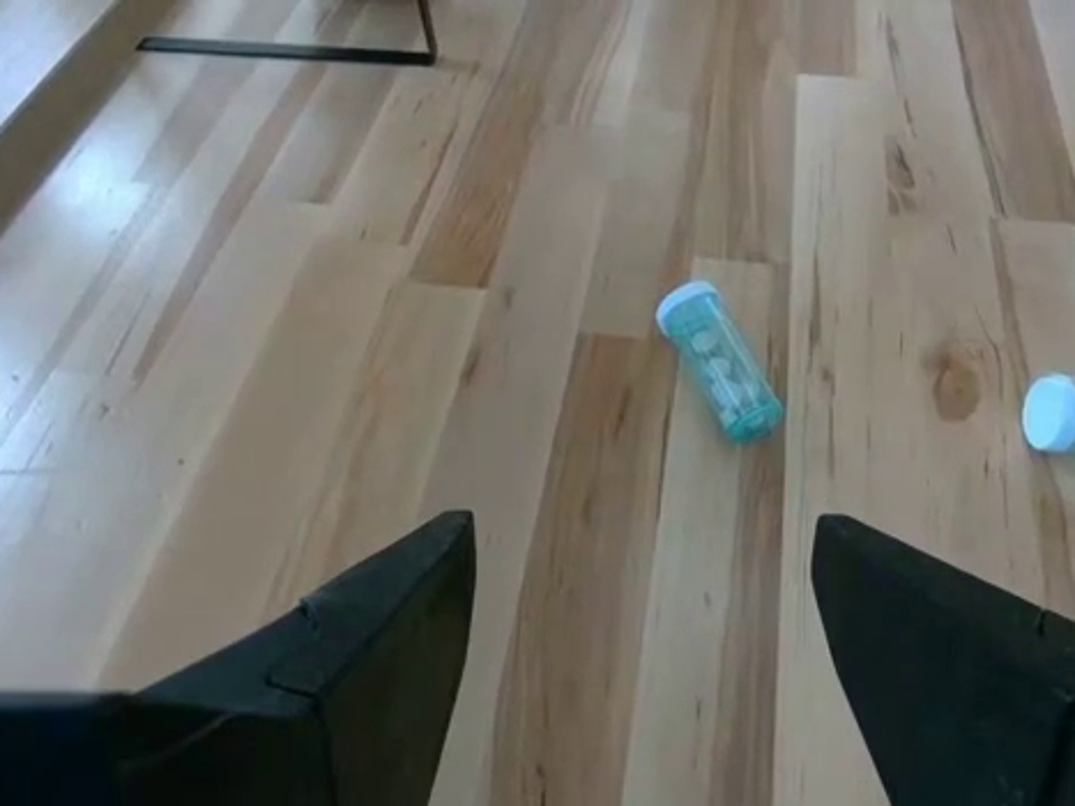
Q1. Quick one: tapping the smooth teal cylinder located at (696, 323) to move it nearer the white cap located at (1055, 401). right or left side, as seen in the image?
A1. left

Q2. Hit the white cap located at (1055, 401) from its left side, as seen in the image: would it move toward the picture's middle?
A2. no

